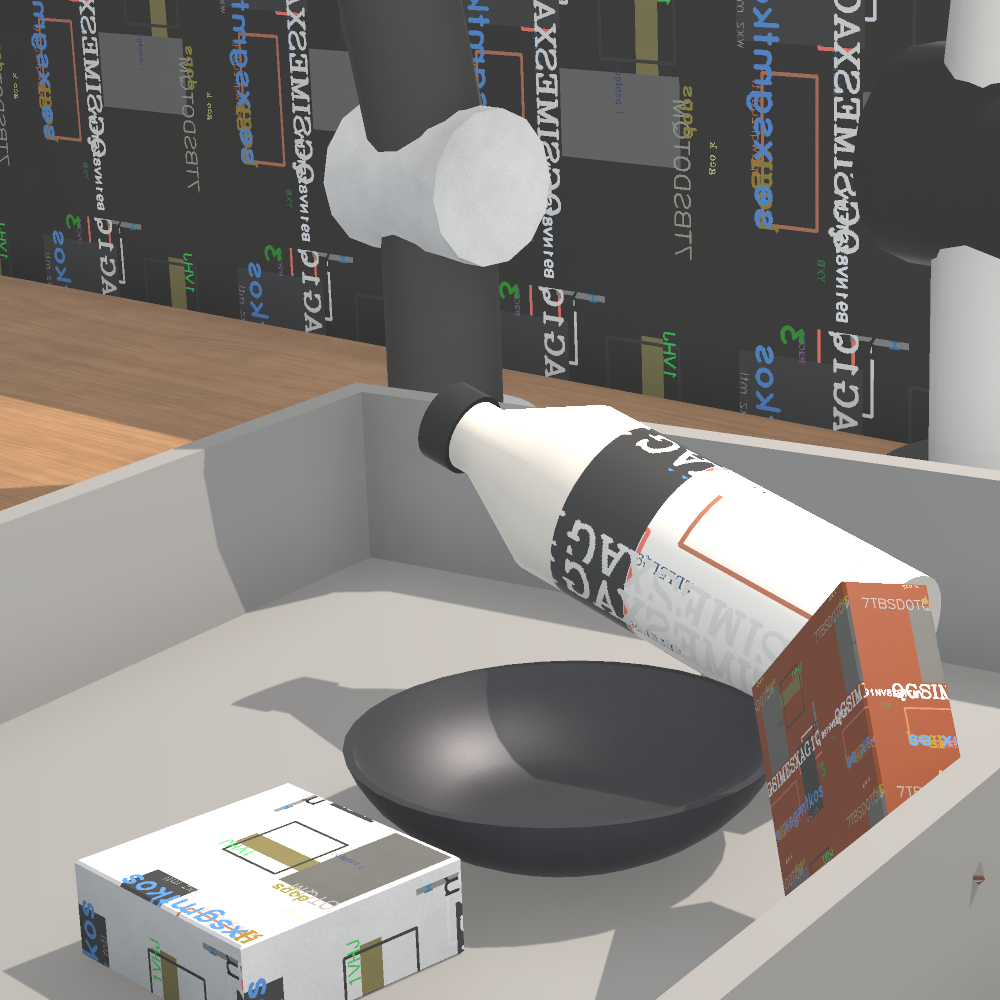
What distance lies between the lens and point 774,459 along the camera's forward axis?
945 mm

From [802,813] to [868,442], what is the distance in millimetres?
551

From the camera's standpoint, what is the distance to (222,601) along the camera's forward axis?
3.259 ft

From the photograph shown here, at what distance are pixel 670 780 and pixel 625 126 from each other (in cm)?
55.7

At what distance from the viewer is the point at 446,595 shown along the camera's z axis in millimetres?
1019

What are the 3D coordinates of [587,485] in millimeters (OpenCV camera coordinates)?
(29, -5, 839)

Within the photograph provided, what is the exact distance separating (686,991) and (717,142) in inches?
30.45

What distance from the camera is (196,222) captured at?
60.85 inches

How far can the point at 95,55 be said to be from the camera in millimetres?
1575

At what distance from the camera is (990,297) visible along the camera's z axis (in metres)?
1.00

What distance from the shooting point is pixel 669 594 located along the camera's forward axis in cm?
81.9

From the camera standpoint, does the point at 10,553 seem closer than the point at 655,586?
No

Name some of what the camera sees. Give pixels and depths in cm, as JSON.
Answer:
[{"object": "bowl", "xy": [560, 764], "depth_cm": 83.1}, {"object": "box", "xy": [271, 903], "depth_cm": 68.5}]

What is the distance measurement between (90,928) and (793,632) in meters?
0.23

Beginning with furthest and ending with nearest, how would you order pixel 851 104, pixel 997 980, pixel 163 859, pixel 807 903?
pixel 851 104, pixel 163 859, pixel 997 980, pixel 807 903

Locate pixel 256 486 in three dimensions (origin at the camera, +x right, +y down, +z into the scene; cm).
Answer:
(-9.6, -0.5, 100.1)

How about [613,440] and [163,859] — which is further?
[613,440]

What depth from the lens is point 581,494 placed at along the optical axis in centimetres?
83.9
